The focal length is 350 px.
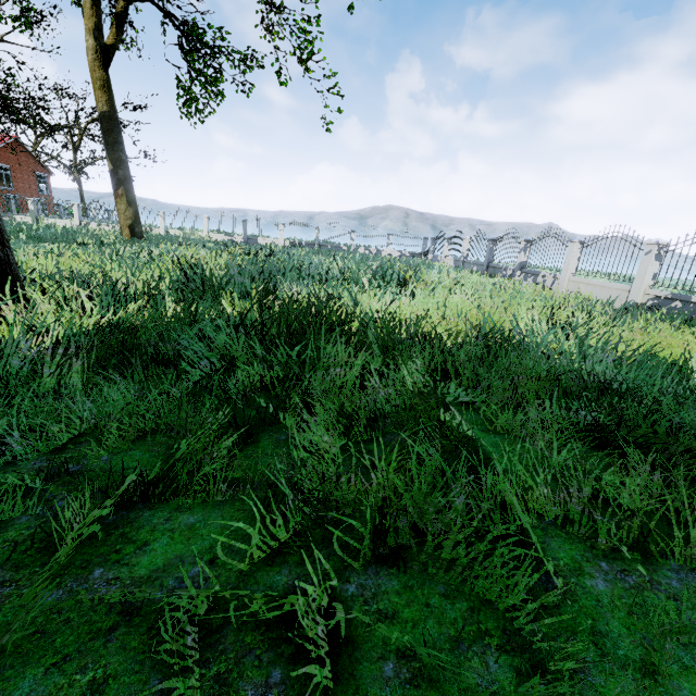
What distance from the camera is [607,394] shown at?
4.07 meters

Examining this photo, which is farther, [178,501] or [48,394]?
[48,394]

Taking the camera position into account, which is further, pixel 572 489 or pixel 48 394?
pixel 48 394

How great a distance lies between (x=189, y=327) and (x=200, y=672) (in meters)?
4.52

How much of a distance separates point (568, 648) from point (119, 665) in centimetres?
177

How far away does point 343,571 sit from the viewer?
1.71 m

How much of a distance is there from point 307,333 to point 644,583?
3.92 m

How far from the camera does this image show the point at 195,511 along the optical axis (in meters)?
1.98

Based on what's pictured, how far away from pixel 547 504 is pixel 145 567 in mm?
2372

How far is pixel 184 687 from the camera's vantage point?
3.89 ft

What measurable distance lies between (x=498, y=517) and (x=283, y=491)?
1.29 meters

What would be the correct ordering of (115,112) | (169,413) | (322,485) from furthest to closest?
(115,112) > (169,413) > (322,485)

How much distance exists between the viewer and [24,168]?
42.5 m

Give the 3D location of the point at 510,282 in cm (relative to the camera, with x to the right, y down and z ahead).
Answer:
(680, -275, 1455)

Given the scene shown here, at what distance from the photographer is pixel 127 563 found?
1644 mm

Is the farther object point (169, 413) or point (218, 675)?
point (169, 413)

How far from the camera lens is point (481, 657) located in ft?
4.59

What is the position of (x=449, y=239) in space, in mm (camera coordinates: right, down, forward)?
(7337, -7807, 25109)

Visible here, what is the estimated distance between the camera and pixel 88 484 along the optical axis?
2088mm

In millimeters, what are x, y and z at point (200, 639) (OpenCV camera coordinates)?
(-580, 1150, 1370)

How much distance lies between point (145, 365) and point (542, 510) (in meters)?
3.94

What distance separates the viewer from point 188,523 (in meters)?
1.90

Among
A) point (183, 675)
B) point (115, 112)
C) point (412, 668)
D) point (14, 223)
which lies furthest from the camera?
point (14, 223)
